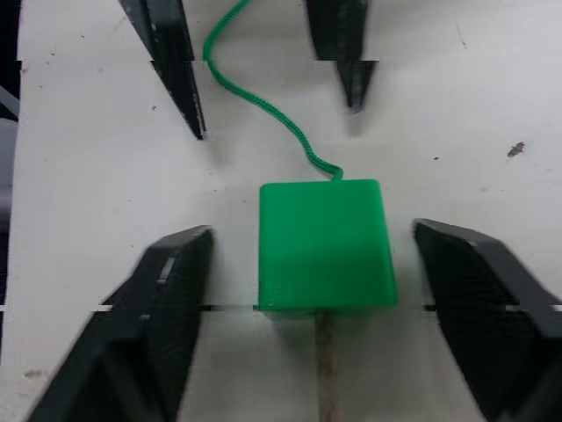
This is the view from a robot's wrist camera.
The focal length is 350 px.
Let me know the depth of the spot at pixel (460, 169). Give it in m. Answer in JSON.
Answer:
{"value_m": 0.109}
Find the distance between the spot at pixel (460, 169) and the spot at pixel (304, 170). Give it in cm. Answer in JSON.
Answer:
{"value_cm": 5.0}
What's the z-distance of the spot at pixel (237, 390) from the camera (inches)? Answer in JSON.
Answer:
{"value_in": 3.4}
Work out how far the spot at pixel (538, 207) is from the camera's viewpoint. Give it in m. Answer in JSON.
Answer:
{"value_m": 0.103}
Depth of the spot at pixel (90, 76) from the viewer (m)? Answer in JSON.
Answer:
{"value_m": 0.132}
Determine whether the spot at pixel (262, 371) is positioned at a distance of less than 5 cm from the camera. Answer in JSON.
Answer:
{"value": false}
